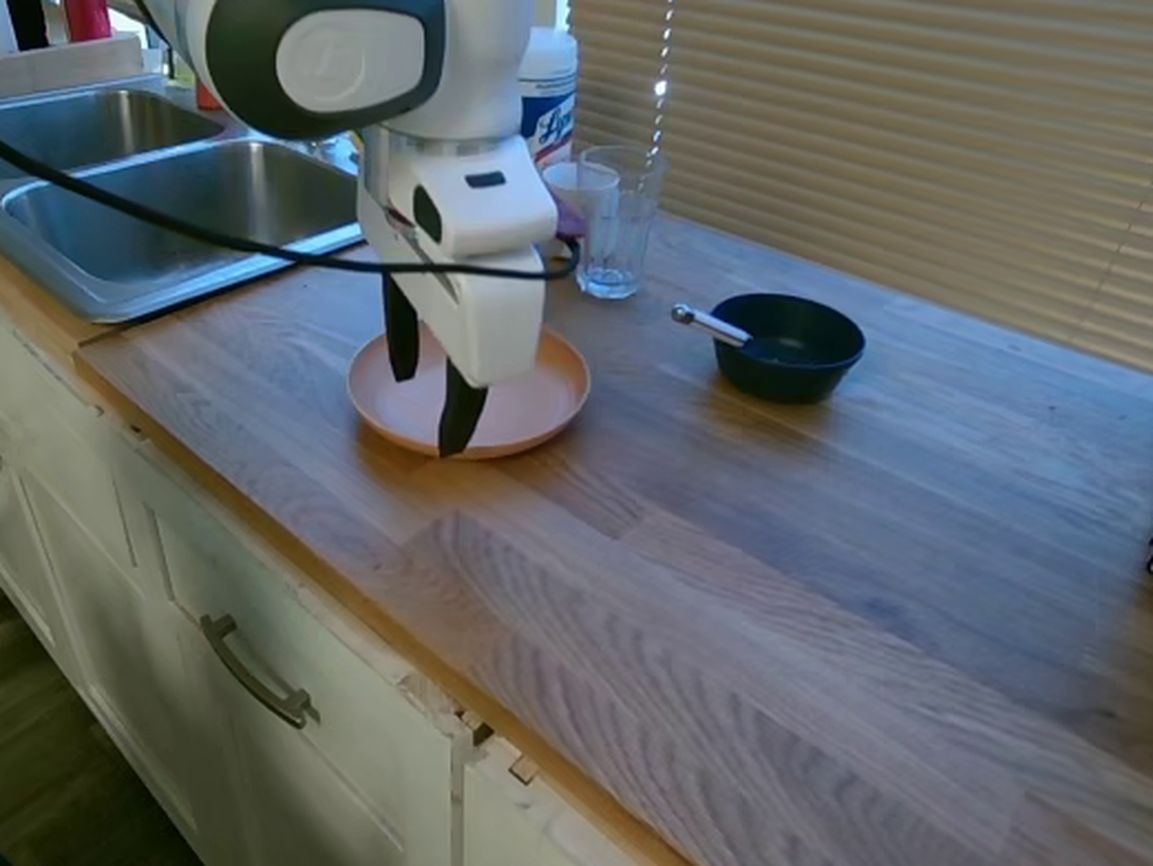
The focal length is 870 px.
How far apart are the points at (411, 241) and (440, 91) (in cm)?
11.4
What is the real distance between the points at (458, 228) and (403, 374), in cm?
22.3
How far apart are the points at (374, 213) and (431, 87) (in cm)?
17.5
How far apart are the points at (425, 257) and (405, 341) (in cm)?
11.9
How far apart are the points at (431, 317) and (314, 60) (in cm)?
18.1
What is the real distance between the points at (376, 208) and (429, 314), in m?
0.10
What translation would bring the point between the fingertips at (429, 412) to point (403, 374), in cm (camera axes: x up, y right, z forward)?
2.6, -2.0, 2.4
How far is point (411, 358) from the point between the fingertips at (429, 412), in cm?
4.4
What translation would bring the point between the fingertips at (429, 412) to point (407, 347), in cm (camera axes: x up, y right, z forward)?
4.5, -1.6, 1.1
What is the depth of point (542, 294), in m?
0.46
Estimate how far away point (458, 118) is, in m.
0.44
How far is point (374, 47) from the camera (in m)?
0.38
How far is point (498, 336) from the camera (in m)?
0.46
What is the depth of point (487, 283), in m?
0.45
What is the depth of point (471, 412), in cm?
54.8
